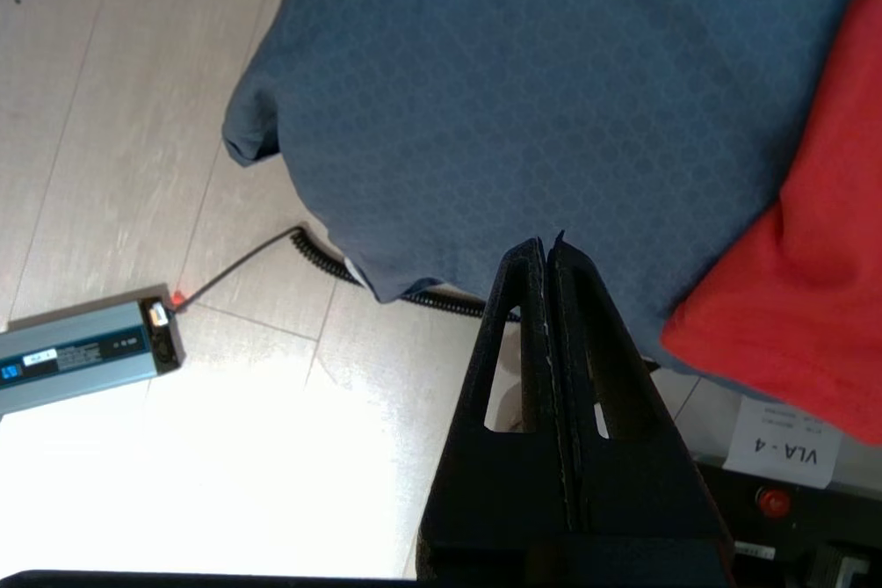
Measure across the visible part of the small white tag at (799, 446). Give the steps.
Real size ≈ 10.1 cm
Edges: (734, 432), (837, 454)
Size in the image = √((837 − 734)² + (454 − 432)²) = 105 px
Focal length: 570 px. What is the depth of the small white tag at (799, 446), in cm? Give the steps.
Depth = focal length × real size / size in the image = 570 × 10.1 / 105 = 54.8 cm
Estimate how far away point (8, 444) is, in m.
0.780
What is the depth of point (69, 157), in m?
0.769
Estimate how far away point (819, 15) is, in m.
0.184
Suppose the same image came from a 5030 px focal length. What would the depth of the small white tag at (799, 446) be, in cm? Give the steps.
Depth = focal length × real size / size in the image = 5030 × 10.1 / 105 = 483.8 cm
